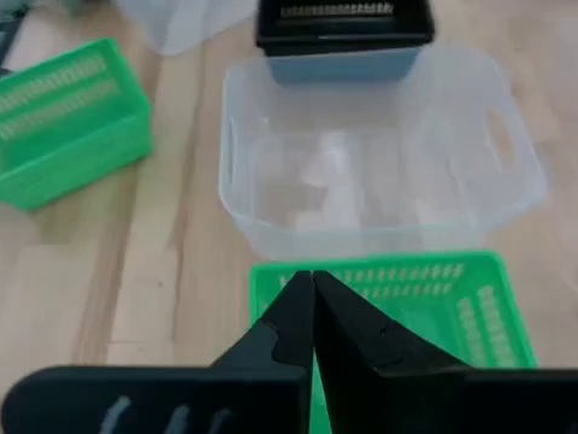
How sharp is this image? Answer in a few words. Rather blurry and soft.
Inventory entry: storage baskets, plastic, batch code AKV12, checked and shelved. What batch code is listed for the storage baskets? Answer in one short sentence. The batch code is AKV12.
Taking depth into account, what's the distance between the green basket at (403, 306) and the surface at (351, 210), in inches? Tell me briefly. It's about 3.4 inches.
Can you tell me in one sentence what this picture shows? A dark gripper is positioned above a wooden surface holding green baskets, a clear plastic bin and a black container.
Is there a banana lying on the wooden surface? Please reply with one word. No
